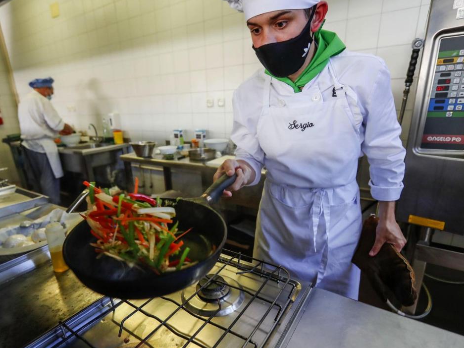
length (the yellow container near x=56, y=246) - 142 mm
